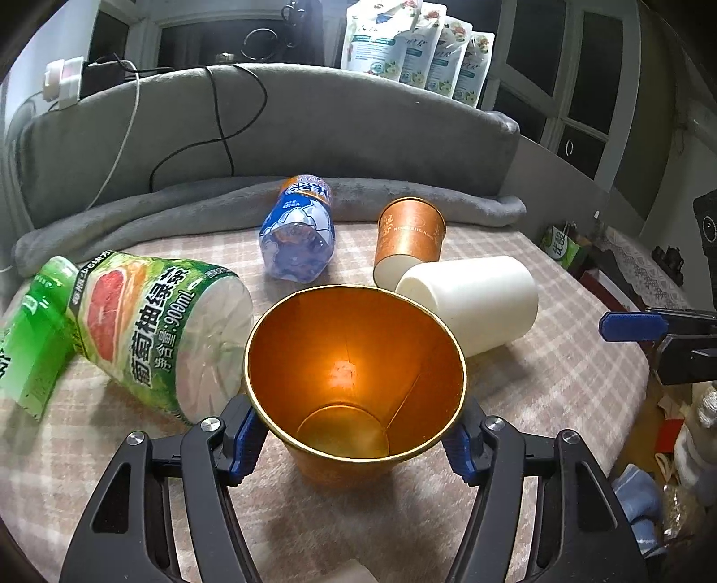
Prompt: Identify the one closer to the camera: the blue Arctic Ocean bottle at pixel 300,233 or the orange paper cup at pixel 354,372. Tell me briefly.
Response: It's the orange paper cup.

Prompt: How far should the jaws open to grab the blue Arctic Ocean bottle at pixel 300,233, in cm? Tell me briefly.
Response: I'd estimate 6.0 centimetres.

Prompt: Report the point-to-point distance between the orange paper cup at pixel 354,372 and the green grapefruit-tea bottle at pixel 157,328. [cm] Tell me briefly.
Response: They're about 9.1 centimetres apart.

